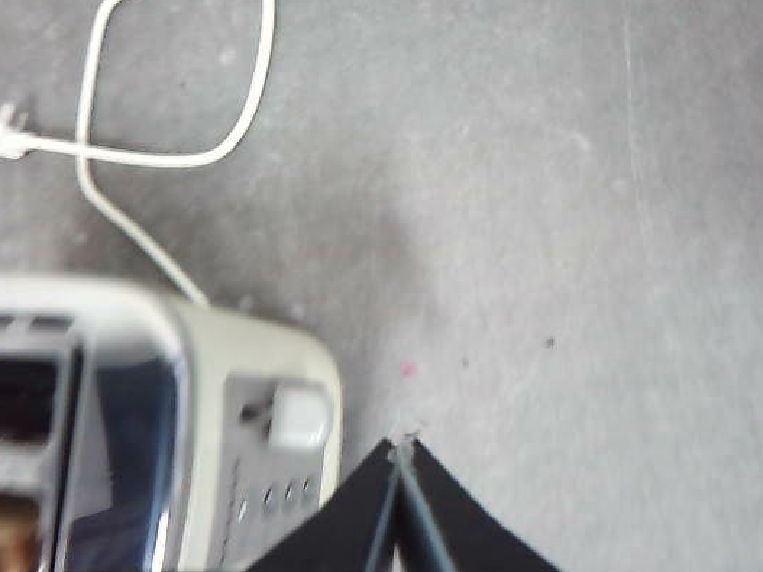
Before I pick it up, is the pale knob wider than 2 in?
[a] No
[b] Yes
[a] No
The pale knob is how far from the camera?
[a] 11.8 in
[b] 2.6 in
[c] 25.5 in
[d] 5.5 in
[a] 11.8 in
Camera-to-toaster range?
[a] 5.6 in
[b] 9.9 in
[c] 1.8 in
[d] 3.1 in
[b] 9.9 in
